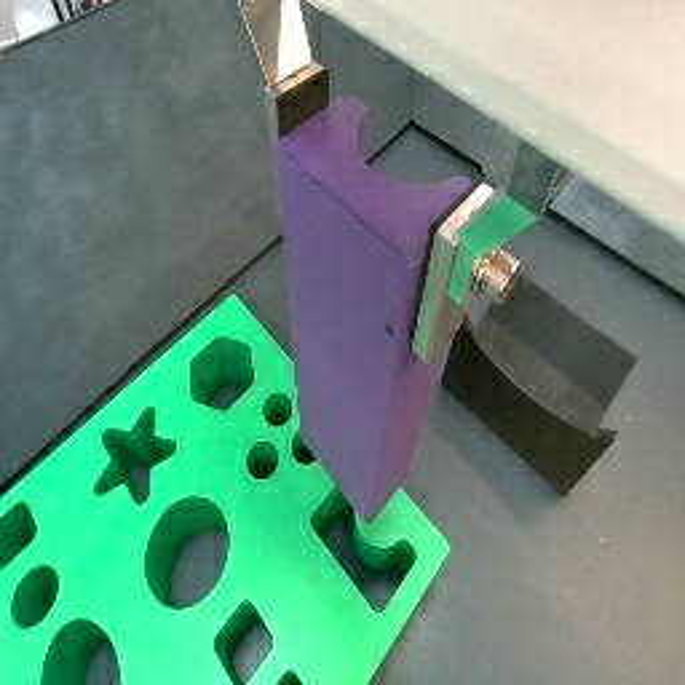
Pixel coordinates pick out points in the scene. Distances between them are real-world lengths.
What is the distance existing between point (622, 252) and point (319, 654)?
1.383ft

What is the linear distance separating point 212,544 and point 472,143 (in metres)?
0.445

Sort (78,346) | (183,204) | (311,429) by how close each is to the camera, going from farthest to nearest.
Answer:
(183,204) > (78,346) > (311,429)

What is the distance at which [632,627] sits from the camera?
0.286 metres

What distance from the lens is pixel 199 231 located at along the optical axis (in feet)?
1.337

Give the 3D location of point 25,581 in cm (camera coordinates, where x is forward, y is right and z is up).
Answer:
(25.9, -19.3, -11.1)

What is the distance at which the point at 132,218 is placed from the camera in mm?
375

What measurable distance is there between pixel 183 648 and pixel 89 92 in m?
0.338

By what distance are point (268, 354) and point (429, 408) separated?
143mm

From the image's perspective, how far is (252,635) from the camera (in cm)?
28.3

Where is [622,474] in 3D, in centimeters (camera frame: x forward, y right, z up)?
(33.6, 23.3, -7.9)

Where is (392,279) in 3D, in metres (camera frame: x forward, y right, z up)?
(0.121, 0.017, 0.014)

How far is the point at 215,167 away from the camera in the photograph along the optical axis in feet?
1.358

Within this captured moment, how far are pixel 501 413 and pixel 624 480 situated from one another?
0.352 ft

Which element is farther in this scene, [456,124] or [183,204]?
[456,124]

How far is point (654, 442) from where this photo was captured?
349 millimetres

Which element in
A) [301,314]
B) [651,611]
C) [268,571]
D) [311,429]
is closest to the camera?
[301,314]

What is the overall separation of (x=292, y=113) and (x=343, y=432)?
0.360 feet

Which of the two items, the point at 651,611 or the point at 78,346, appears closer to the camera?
the point at 651,611

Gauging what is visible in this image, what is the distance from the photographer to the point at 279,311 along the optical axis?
0.417 m

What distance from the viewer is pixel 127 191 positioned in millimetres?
372

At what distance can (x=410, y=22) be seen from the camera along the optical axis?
0.075 m
